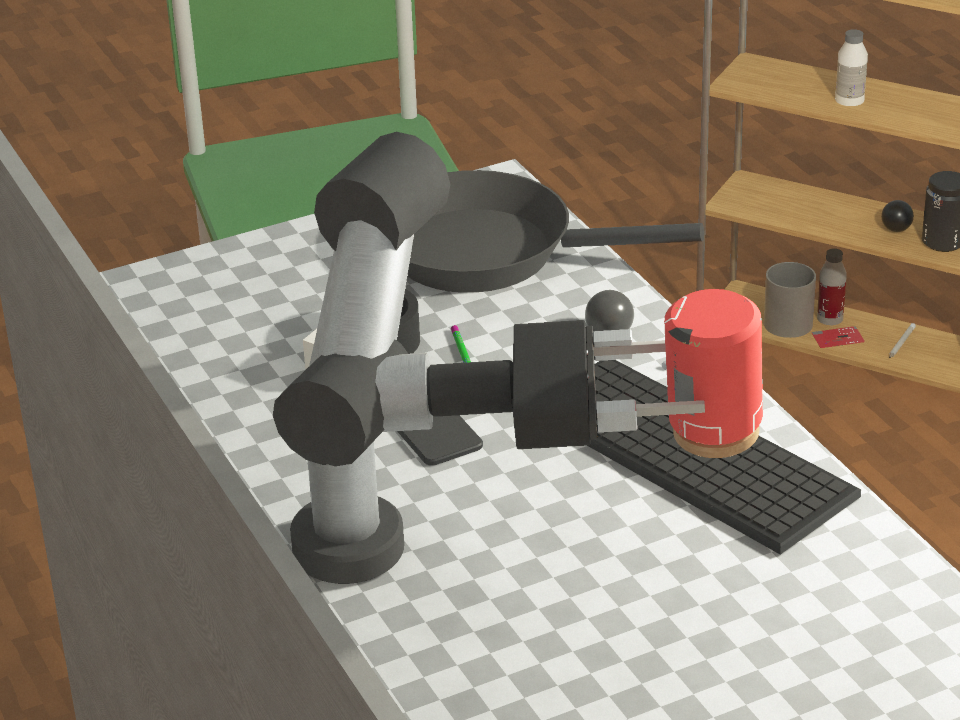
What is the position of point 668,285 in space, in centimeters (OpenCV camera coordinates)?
(36.4, -14.4, 433.9)

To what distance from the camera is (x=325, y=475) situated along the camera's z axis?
2192 mm

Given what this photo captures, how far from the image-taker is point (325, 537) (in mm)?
2240

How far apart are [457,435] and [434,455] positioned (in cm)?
4.3

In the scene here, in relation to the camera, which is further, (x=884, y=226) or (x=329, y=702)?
(x=884, y=226)

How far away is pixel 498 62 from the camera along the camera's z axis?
5143 millimetres

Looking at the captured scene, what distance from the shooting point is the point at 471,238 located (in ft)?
9.10

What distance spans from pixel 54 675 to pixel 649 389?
4.535ft

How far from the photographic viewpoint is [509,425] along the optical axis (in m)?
2.45

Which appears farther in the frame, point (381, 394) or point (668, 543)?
point (668, 543)

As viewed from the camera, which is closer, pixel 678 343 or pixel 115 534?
pixel 678 343

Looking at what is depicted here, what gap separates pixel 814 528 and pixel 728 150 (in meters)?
2.57

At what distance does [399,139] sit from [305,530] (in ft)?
1.48

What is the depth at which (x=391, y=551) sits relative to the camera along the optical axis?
2242mm

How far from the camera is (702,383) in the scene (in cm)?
190.2

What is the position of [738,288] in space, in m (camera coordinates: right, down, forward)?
(0.495, -0.137, 4.303)

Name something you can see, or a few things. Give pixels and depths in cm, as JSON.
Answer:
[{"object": "ball", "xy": [609, 311], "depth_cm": 255.0}, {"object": "pan", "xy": [510, 233], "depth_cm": 278.0}]

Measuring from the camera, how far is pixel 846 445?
389.7cm
